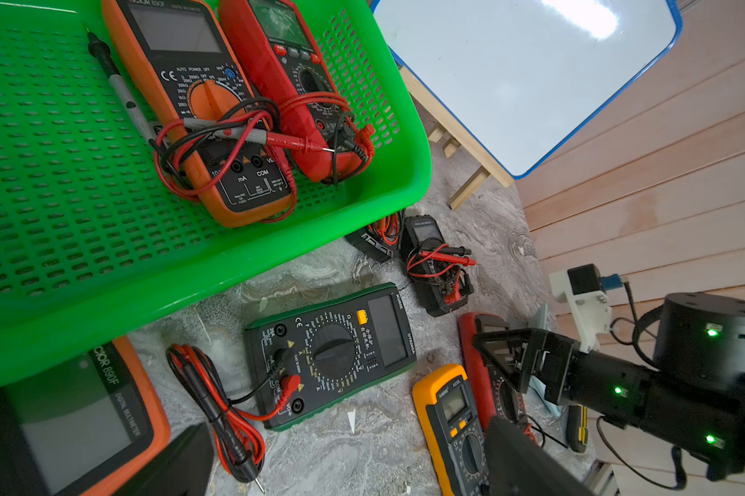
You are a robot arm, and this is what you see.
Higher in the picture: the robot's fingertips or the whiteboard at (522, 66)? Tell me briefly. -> The whiteboard at (522, 66) is higher in the picture.
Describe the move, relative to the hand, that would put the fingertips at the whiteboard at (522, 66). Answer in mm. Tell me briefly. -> Shift 196mm to the right, 128mm up and 327mm forward.
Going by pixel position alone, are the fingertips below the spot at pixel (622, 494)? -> No.
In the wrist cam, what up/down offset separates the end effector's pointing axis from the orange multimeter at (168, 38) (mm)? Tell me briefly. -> Estimate: 130mm up.
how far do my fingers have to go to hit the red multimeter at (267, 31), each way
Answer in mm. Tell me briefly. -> 70mm to the left, 143mm up and 246mm forward.
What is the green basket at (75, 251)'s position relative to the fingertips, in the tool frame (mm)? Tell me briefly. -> Head 174mm to the left, 13mm up and 108mm forward.
